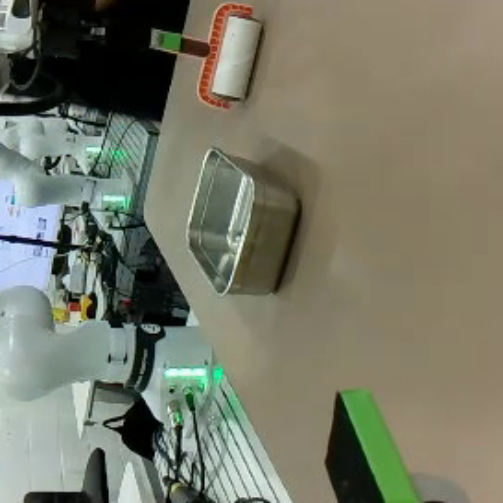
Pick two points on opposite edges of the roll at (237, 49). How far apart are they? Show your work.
Physical size: about 10.8 cm
Edge pixels: (226, 99), (246, 16)
Size in pixels = sqrt((246 - 226)^2 + (99 - 16)^2) = 85 px
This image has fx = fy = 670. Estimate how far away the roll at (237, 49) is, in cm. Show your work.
Depth = focal length * physical size / size in pixels = 670 * 10.8 / 85 = 85.1 cm
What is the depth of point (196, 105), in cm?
107.0
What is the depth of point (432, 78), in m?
0.466
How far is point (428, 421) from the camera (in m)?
0.415
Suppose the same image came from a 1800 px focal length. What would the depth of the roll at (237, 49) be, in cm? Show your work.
Depth = focal length * physical size / size in pixels = 1800 * 10.8 / 85 = 228.7 cm
